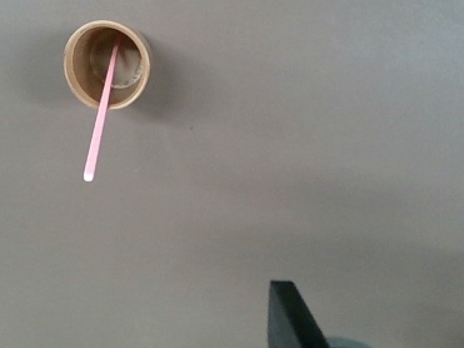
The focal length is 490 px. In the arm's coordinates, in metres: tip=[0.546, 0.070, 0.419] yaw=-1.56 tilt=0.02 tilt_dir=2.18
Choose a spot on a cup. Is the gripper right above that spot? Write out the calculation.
Cup: pixel (109, 65)
Where the gripper would land: (156, 120)
Gap right in the picture ≈ -0.048 m
Gap up in the picture ≈ 0.068 m
Picture right, in the arm's axes = (cos(yaw), sin(yaw)) = (cos(-1.56), sin(-1.56)) = (0.011, -1.000)
Picture up, in the arm's axes = (-sin(yaw), cos(yaw)) = (1.000, 0.011)
Move = gap right × picture right + gap up × picture up = -0.048 × (0.011, -1.000) + 0.068 × (1.000, 0.011) = (0.067, 0.049) m
Target = tip + move = (0.546, 0.070) + (0.067, 0.049) = (0.613, 0.119) m
Distance to move = √(0.067² + 0.049²) = 0.083 m
Lined up (within 0.02 m)? 0.083 ≥ 0.02, so no
